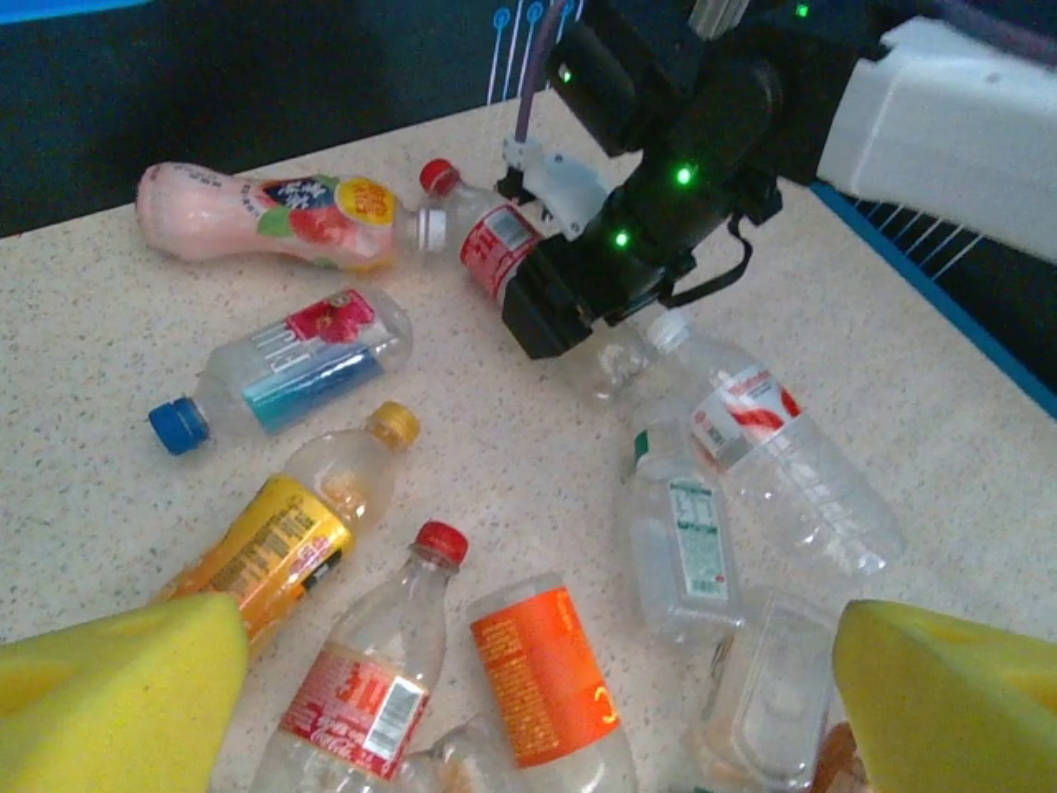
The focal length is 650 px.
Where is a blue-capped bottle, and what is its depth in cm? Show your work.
Position in the image: (261, 380)
Edges: (157, 435), (402, 312)
Span in pixels = √((402 - 157)² + (435 - 312)²) = 274 px
Physical span ≈ 16.2 cm
Distance = focal length · physical span / span in pixels = 650 · 16.2 / 274 = 38.4 cm
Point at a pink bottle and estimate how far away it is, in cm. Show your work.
Position in the image: (200, 213)
Edges: (138, 208), (442, 231)
Span in pixels = √((442 - 138)² + (231 - 208)²) = 305 px
Physical span ≈ 20.5 cm
Distance = focal length · physical span / span in pixels = 650 · 20.5 / 305 = 43.7 cm
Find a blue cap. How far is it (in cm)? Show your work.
Position in the image: (182, 428)
Edges: (167, 403), (192, 448)
Span in pixels = √((192 - 167)² + (448 - 403)²) = 51 px
Physical span ≈ 2.9 cm
Distance = focal length · physical span / span in pixels = 650 · 2.9 / 51 = 37.0 cm
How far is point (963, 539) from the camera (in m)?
0.489
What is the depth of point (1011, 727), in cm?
6.0
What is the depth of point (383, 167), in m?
0.561
